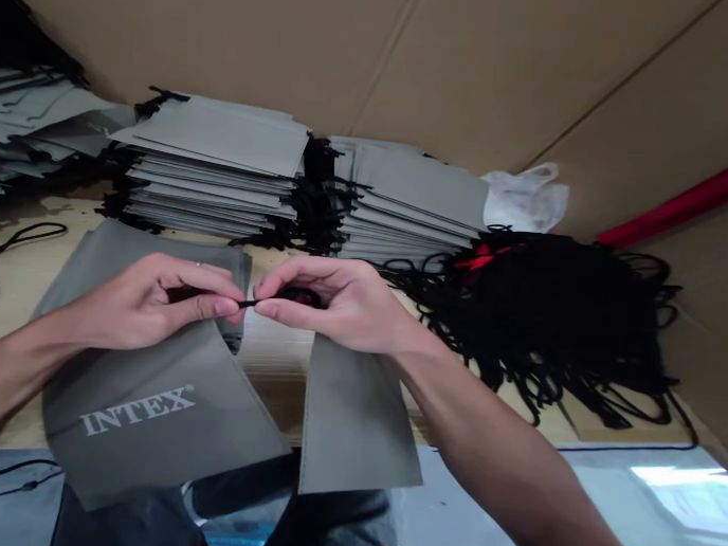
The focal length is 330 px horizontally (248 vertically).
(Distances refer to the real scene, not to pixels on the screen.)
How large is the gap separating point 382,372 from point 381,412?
0.159 feet

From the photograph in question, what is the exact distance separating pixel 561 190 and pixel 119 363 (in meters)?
0.728

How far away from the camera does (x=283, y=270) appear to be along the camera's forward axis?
0.230 meters

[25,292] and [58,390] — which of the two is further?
[25,292]

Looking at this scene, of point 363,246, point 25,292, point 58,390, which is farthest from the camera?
point 363,246

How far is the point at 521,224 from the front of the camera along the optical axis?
27.34 inches

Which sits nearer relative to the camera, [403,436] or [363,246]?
[403,436]

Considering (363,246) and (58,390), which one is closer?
(58,390)

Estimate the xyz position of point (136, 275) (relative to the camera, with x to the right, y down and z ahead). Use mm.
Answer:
(-143, 2, 181)

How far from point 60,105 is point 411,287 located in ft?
1.711

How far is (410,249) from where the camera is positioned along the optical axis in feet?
1.635

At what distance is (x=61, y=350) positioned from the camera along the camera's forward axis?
163mm

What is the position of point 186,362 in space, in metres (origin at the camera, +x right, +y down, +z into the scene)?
(-0.124, 0.087, 0.212)

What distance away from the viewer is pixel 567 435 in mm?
425

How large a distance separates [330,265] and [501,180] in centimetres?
52.2

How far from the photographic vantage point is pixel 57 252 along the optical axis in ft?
0.987

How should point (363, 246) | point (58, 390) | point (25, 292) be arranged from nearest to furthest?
point (58, 390) < point (25, 292) < point (363, 246)

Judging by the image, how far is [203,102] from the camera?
38.7 centimetres

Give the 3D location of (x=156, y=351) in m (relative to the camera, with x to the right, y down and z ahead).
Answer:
(-0.151, 0.079, 0.213)

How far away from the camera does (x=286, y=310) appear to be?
22.0 cm

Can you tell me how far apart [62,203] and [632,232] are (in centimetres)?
74.7

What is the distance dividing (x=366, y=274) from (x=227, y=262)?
0.209m

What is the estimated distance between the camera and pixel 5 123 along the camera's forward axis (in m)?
0.235
